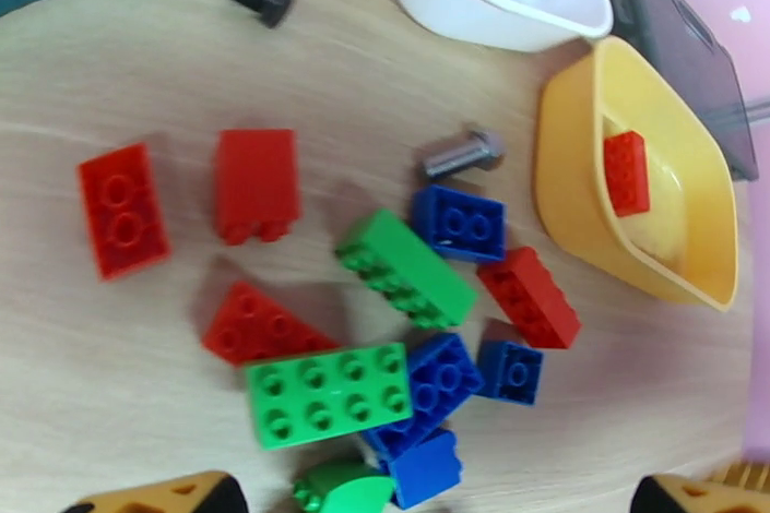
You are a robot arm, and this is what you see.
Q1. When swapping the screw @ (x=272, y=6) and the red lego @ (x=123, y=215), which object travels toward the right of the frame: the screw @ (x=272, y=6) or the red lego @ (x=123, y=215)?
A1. the red lego

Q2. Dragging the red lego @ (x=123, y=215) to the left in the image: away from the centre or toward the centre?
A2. away from the centre

